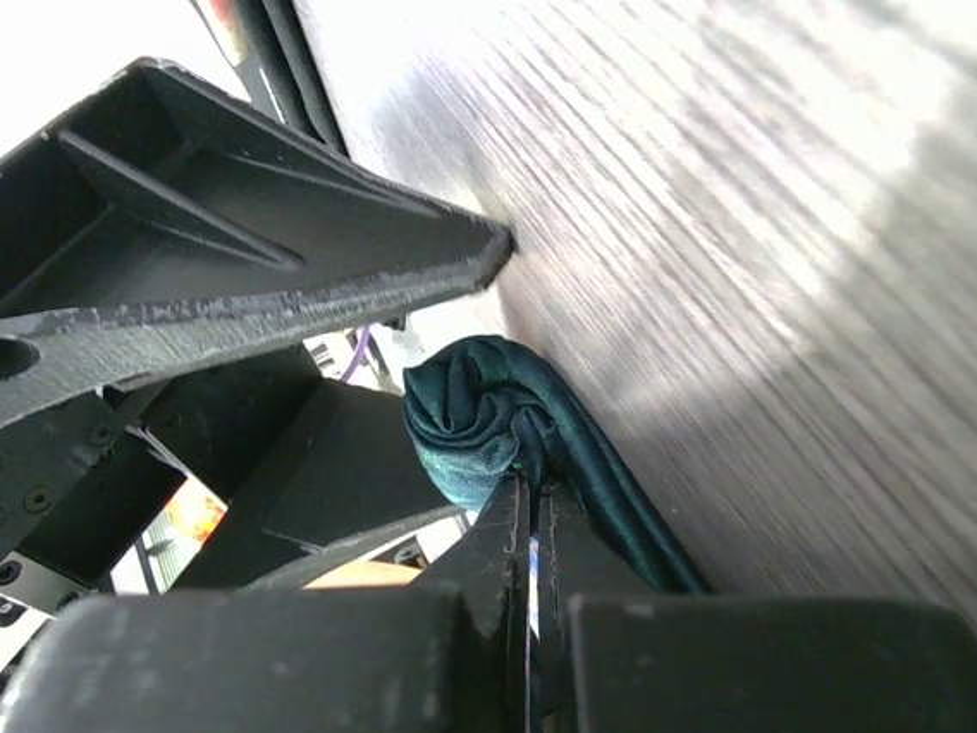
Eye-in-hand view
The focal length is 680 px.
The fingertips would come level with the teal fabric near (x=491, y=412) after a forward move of 7mm.
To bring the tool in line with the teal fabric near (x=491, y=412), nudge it left.
